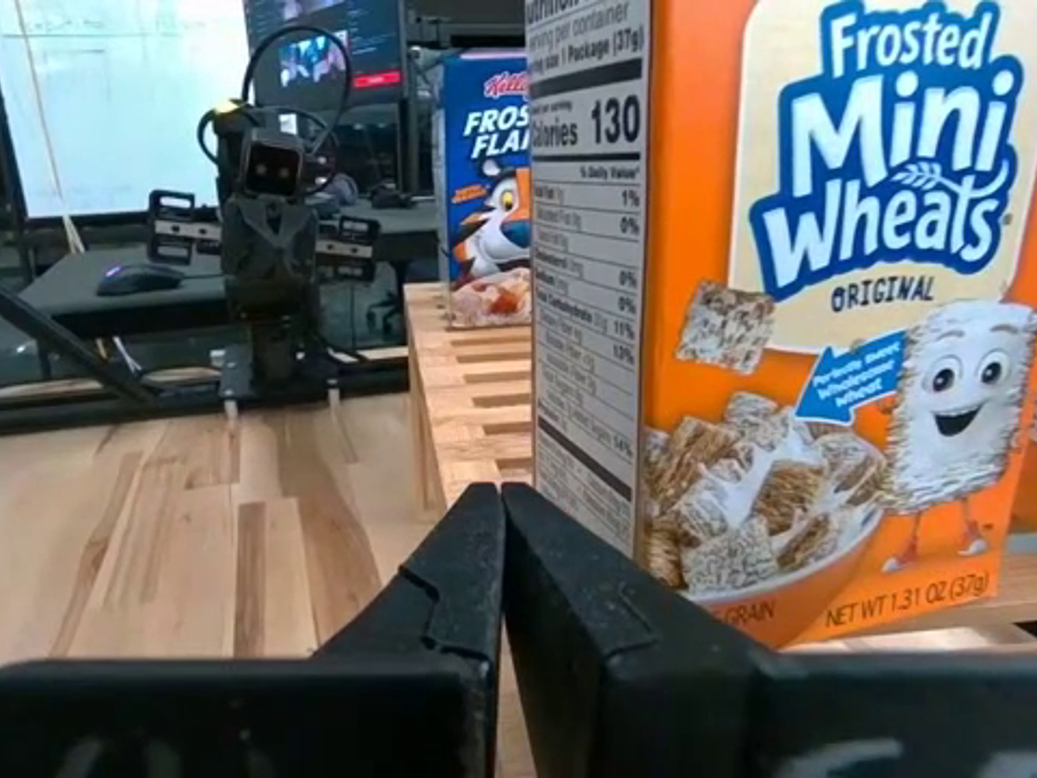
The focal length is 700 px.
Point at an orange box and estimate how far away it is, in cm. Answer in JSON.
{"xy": [811, 158], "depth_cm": 9.0}
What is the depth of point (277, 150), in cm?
56.9
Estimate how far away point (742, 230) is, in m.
0.091
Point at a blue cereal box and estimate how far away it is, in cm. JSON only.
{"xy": [480, 78], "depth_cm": 30.5}
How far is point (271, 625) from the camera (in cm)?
40.1
